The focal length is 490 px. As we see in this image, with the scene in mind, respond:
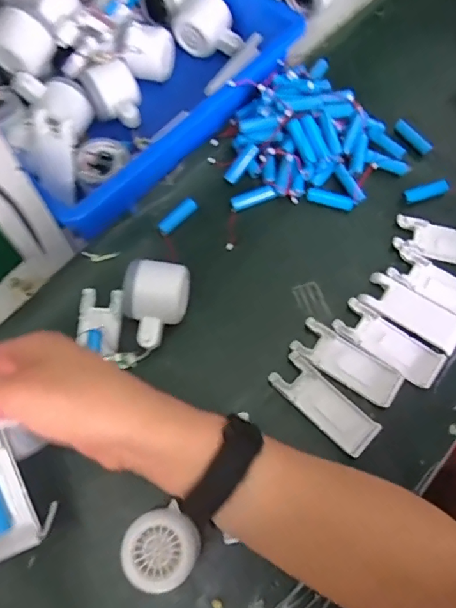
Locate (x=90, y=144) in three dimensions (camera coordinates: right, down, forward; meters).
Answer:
(-0.144, -0.167, 0.511)

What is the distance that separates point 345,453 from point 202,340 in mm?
174

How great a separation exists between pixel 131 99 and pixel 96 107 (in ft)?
0.136

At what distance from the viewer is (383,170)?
56.3 cm

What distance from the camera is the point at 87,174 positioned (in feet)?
1.634

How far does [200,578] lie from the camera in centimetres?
40.7

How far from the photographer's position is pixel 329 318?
497 millimetres

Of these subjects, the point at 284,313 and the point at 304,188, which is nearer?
the point at 284,313

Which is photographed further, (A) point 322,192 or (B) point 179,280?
(A) point 322,192

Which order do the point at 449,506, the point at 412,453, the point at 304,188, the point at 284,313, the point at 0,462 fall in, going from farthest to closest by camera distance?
the point at 449,506, the point at 304,188, the point at 284,313, the point at 412,453, the point at 0,462

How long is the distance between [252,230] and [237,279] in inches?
2.35

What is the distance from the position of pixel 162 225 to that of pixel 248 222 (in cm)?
9.4

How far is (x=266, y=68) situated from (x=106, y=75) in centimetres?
19.5

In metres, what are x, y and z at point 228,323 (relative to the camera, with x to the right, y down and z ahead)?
(0.000, 0.020, 0.503)

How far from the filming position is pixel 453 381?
477mm

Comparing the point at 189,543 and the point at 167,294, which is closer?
the point at 189,543

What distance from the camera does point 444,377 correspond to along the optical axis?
47.9cm

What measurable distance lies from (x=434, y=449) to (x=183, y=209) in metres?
0.344

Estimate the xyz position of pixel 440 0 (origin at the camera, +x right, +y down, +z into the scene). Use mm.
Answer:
(299, -427, 689)

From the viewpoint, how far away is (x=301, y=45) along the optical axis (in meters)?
0.655

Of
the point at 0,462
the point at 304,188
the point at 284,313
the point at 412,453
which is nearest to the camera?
the point at 0,462

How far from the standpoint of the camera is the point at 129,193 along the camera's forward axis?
1.705ft

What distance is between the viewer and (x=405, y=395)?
1.542 feet
